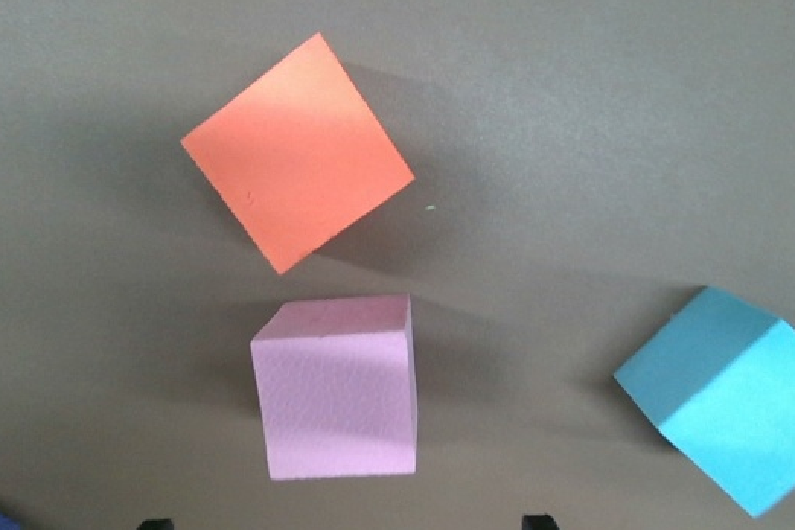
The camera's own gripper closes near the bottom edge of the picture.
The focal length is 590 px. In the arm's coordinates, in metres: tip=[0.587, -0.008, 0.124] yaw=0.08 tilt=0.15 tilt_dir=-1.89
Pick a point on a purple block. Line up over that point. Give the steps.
Purple block: pixel (332, 360)
Going straight down, the gripper lands at: (369, 421)
Error right in the picture ~ -0.013 m
Error up in the picture ~ 0.026 m
Picture right, in the arm's axes = (cos(yaw), sin(yaw)) = (cos(0.08), sin(0.08)) = (0.997, 0.080)
Picture up, in the arm's axes = (-sin(yaw), cos(yaw)) = (-0.080, 0.997)
Move = error right * picture right + error up * picture up = -0.013 * (0.997, 0.080) + 0.026 * (-0.080, 0.997) = (-0.015, 0.025) m
Target = tip + move = (0.587, -0.008) + (-0.015, 0.025) = (0.572, 0.017) m
Distance to move = sqrt((-0.015)**2 + 0.025**2) = 0.029 m
Already lined up (within 0.02 m)? 0.029 >= 0.02, so no
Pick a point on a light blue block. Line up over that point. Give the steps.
Light blue block: pixel (728, 383)
Going straight down, the gripper lands at: (369, 421)
Error right in the picture ~ 0.136 m
Error up in the picture ~ 0.016 m
Picture right, in the arm's axes = (cos(yaw), sin(yaw)) = (cos(0.08), sin(0.08)) = (0.997, 0.080)
Picture up, in the arm's axes = (-sin(yaw), cos(yaw)) = (-0.080, 0.997)
Move = error right * picture right + error up * picture up = 0.136 * (0.997, 0.080) + 0.016 * (-0.080, 0.997) = (0.134, 0.027) m
Target = tip + move = (0.587, -0.008) + (0.134, 0.027) = (0.721, 0.019) m
Distance to move = sqrt(0.134**2 + 0.027**2) = 0.137 m
Already lined up (within 0.02 m)? 0.137 >= 0.02, so no
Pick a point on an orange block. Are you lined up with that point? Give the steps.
Orange block: pixel (299, 156)
Going straight down, the gripper lands at: (369, 421)
Error right in the picture ~ -0.022 m
Error up in the picture ~ 0.100 m
Picture right, in the arm's axes = (cos(yaw), sin(yaw)) = (cos(0.08), sin(0.08)) = (0.997, 0.080)
Picture up, in the arm's axes = (-sin(yaw), cos(yaw)) = (-0.080, 0.997)
Move = error right * picture right + error up * picture up = -0.022 * (0.997, 0.080) + 0.100 * (-0.080, 0.997) = (-0.030, 0.098) m
Target = tip + move = (0.587, -0.008) + (-0.030, 0.098) = (0.557, 0.090) m
Distance to move = sqrt((-0.030)**2 + 0.098**2) = 0.102 m
Lined up (within 0.02 m)? 0.102 >= 0.02, so no
